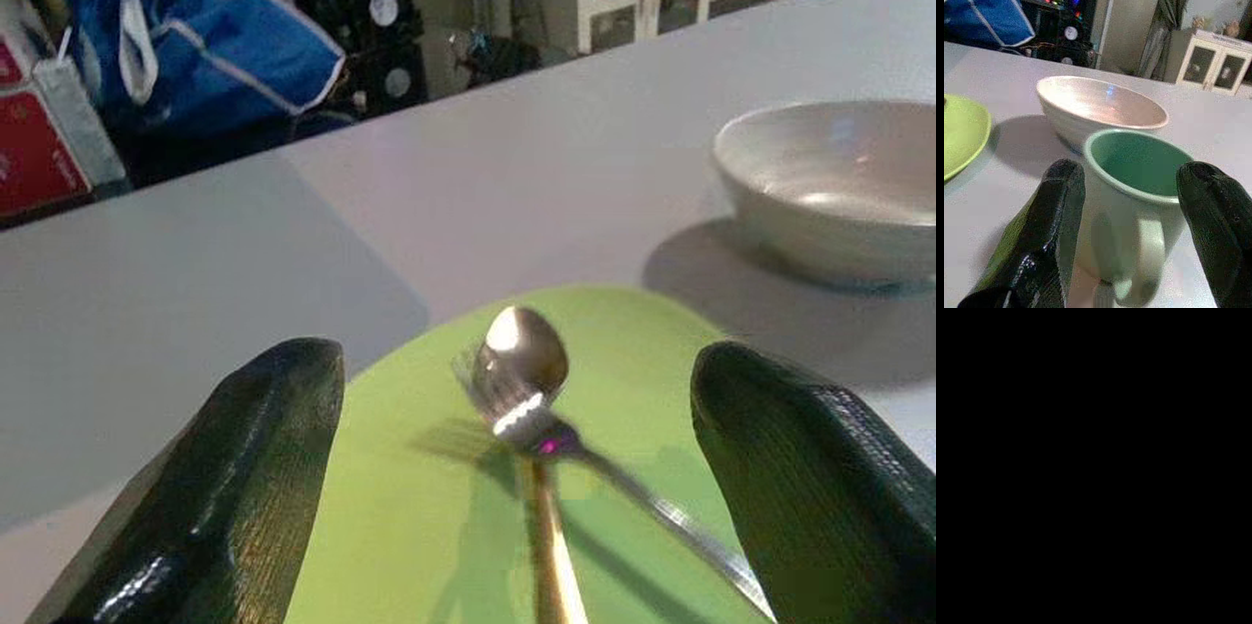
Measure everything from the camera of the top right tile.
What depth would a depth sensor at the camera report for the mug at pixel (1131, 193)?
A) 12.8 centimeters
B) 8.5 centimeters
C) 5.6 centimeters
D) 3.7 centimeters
A
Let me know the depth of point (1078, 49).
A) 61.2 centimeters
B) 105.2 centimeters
B
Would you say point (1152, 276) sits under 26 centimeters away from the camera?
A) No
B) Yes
B
